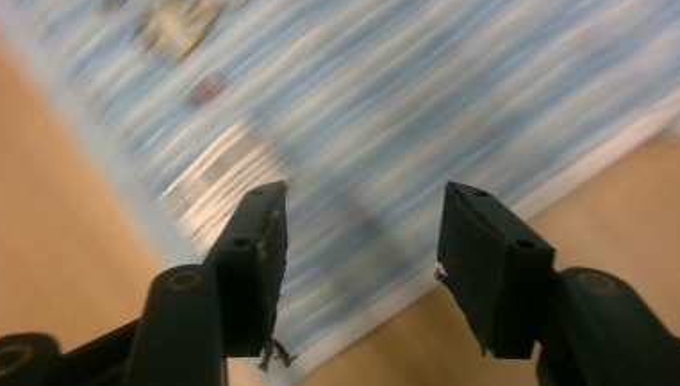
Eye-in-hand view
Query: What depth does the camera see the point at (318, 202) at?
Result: 0.135 meters
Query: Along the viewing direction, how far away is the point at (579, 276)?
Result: 0.071 meters
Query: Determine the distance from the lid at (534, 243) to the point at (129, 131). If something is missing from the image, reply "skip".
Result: skip
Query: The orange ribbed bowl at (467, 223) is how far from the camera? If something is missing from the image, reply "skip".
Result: skip
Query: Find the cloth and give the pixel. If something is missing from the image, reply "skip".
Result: (413, 117)
